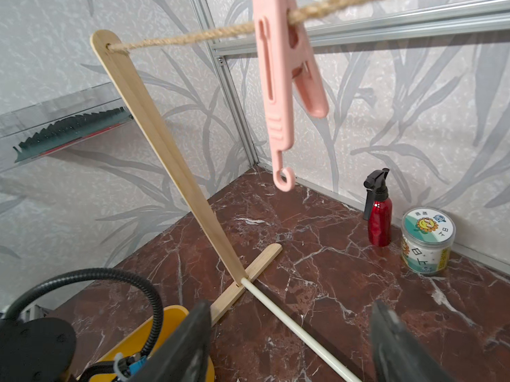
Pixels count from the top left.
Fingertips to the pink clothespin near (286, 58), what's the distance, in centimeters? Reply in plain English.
From the end effector fingertips to the pink clothespin near (286, 58) it is 9 centimeters.
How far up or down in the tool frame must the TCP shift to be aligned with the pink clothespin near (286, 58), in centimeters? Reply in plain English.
In the end effector's frame, the vertical correction needed to align with the pink clothespin near (286, 58) is 9 centimeters up.
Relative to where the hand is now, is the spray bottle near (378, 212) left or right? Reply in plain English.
Relative to the end effector, the spray bottle near (378, 212) falls on the right.
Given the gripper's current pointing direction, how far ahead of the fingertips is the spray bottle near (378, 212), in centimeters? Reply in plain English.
The remaining forward travel before the fingers are even with the spray bottle near (378, 212) is 32 centimeters.
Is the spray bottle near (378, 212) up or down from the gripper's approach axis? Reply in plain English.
For pointing at the spray bottle near (378, 212), the required vertical shift in the end effector's frame is down.
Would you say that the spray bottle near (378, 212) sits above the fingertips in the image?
Yes.
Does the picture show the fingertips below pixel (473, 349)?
No.
